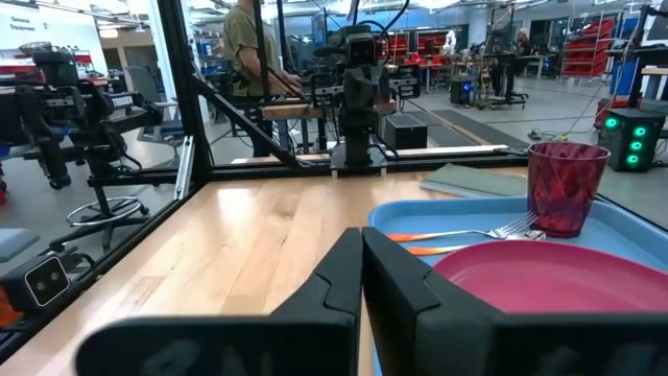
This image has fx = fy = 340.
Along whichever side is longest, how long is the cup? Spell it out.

Thirteen centimetres.

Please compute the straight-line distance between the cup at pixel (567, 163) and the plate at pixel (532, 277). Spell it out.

Sixteen centimetres.

